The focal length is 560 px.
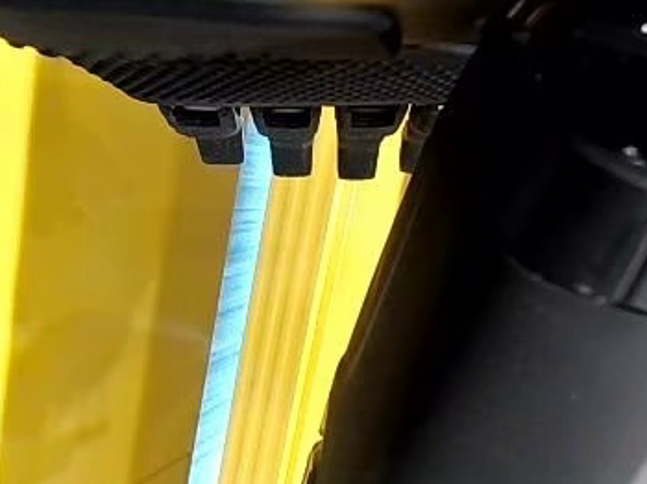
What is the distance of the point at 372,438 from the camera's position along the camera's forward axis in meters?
0.075

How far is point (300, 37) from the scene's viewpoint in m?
0.062

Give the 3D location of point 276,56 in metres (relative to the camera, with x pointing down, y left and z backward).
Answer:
(-0.024, 0.006, -0.071)

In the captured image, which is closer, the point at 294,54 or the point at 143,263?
the point at 294,54

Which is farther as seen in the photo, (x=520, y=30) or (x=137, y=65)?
(x=137, y=65)

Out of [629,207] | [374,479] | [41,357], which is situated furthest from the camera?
[41,357]

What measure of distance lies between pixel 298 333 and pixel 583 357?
0.321 metres

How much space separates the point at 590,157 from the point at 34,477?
82.4 cm

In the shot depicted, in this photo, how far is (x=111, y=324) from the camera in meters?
0.765

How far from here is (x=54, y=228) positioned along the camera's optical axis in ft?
2.125

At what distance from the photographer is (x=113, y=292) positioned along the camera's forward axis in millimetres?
754

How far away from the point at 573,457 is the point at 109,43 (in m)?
0.073

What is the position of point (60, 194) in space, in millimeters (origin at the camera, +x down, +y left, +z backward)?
(-54, 299, -644)

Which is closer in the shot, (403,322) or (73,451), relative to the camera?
(403,322)

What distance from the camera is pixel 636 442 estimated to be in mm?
66

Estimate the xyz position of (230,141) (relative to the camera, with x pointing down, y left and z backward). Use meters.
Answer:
(-0.027, 0.024, -0.148)

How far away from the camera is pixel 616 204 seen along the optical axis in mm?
53

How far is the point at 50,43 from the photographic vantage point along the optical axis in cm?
6.9

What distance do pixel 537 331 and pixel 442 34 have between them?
0.034m

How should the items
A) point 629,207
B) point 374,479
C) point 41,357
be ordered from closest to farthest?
1. point 629,207
2. point 374,479
3. point 41,357

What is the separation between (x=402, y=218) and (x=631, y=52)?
3.1 centimetres

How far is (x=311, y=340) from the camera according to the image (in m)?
0.380
